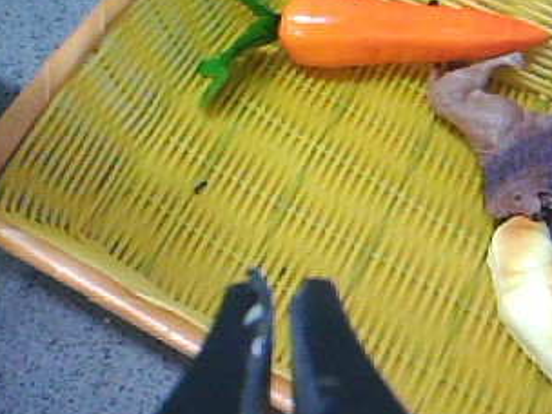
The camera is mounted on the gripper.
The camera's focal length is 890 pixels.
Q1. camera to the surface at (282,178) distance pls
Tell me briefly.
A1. About 44.5 cm from the camera.

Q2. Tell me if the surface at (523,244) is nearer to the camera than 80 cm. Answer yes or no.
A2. yes

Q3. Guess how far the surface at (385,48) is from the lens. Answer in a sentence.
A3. That's 45.9 cm.

